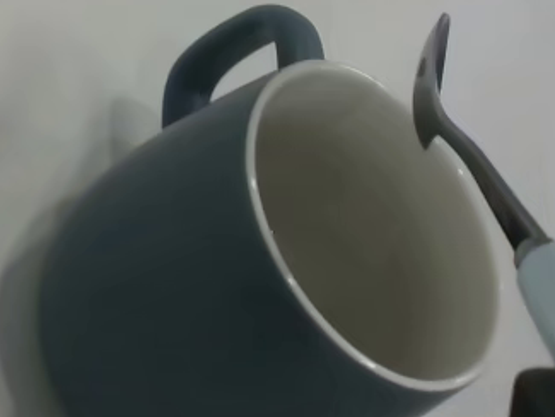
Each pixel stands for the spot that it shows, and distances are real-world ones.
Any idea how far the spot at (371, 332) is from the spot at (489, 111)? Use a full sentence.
The distance from the spot at (371, 332) to the spot at (489, 111) is 23.7cm.
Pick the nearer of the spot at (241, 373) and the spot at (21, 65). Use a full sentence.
Of the spot at (241, 373) and the spot at (21, 65), nearest the camera position is the spot at (241, 373).
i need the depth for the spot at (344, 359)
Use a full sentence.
The estimated depth of the spot at (344, 359) from the camera is 21.5cm.
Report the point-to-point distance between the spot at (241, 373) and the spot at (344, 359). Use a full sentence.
Measured in 3D, the distance from the spot at (241, 373) to the spot at (344, 359) is 2.5cm.
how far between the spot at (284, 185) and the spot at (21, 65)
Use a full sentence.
Measured in 3D, the distance from the spot at (284, 185) to the spot at (21, 65) is 9.0cm.
